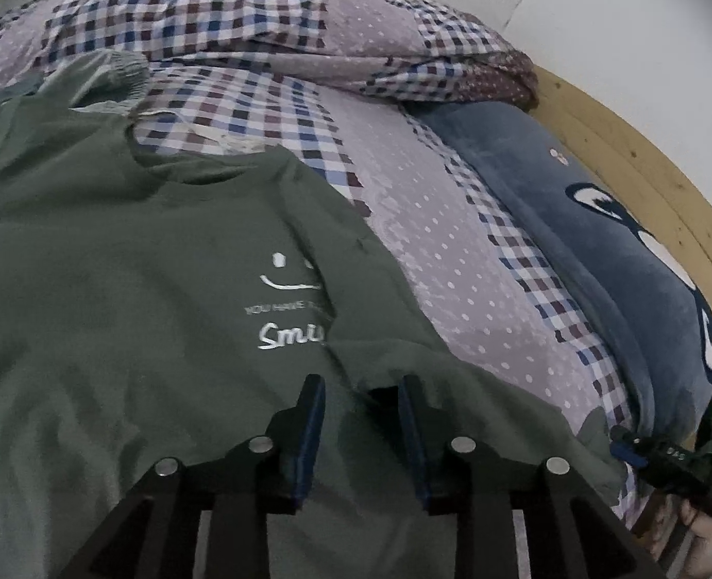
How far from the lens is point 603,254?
0.39 meters

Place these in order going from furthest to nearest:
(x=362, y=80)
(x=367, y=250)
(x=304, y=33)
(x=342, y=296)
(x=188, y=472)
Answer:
(x=362, y=80)
(x=304, y=33)
(x=367, y=250)
(x=342, y=296)
(x=188, y=472)

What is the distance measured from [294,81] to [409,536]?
2.462 ft

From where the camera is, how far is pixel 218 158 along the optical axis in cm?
29.5

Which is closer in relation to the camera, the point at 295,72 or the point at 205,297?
the point at 205,297

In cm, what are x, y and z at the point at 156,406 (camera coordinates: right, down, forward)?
(-10.2, 5.9, 13.2)

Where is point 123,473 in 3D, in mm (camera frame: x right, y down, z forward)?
(-108, 82, 98)

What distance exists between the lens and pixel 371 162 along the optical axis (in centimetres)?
42.9

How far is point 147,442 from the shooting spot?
116 millimetres

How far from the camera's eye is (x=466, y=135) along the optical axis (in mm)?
701

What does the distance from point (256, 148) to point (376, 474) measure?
0.36 m

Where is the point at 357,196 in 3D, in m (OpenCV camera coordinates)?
(0.001, -0.108, 0.358)

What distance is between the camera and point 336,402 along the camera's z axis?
18.1cm

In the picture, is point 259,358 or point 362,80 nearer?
point 259,358

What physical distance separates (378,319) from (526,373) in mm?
177

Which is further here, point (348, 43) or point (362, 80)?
point (362, 80)

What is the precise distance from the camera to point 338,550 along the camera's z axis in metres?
0.12

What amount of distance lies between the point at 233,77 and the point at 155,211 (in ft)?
1.40

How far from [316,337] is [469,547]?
17.2 centimetres

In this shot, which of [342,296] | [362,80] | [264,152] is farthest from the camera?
[362,80]

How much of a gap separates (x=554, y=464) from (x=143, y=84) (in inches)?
20.38

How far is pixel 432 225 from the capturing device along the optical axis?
40.1cm

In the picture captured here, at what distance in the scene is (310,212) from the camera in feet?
0.94
